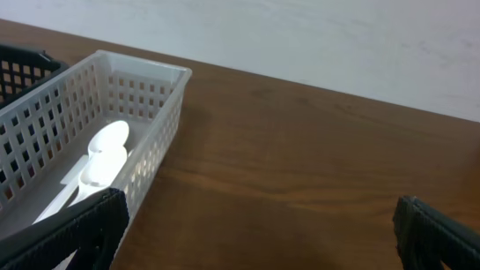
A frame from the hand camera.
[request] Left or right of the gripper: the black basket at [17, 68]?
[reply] left
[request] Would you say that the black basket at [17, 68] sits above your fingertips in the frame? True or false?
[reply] True.
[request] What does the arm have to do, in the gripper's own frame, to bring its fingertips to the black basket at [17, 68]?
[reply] Left by 29.6 centimeters; down by 2.6 centimeters; forward by 26.1 centimeters.
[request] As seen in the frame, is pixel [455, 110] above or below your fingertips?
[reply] Above.
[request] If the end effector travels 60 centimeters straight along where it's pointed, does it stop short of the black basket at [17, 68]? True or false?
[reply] False.
